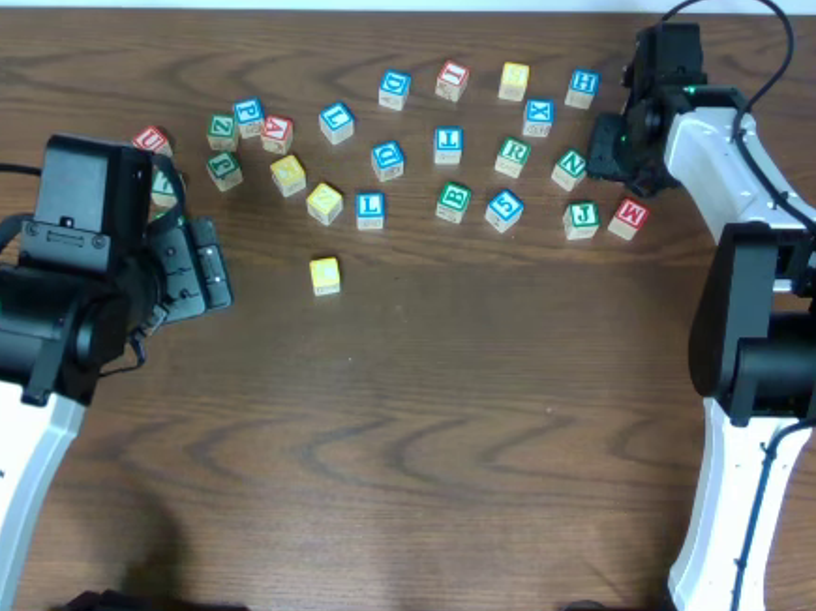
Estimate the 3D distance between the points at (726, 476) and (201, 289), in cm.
40.3
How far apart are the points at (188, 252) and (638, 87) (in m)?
0.48
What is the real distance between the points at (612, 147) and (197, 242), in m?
0.50
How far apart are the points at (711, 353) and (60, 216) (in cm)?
43.6
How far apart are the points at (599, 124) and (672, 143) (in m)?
0.20
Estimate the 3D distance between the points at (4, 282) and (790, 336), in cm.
49.5
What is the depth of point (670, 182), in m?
0.91
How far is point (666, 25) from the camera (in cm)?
78.9
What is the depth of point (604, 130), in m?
0.91
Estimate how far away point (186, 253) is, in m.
0.59
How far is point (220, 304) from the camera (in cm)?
62.1
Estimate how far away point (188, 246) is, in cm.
59.4
